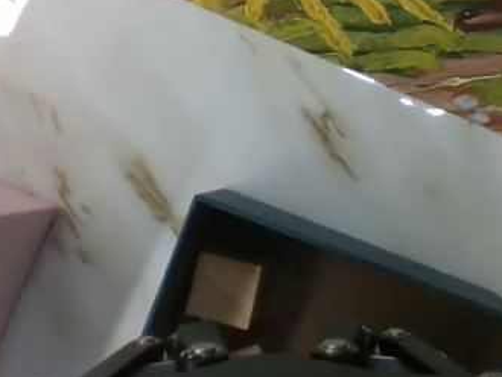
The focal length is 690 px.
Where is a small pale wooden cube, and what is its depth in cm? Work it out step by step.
Pixel: (227, 277)
Edges: (191, 282), (255, 298)
Apparent size = √((255 - 191)² + (298 - 282)²) = 66 px
Physical size ≈ 3.1 cm
Distance = focal length × physical size / apparent size = 690 × 3.1 / 66 = 32.4 cm
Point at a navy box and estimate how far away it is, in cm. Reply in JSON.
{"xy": [329, 277], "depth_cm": 34.5}
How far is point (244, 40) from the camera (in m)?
0.355
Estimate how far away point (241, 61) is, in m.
0.354
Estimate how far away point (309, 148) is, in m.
0.350
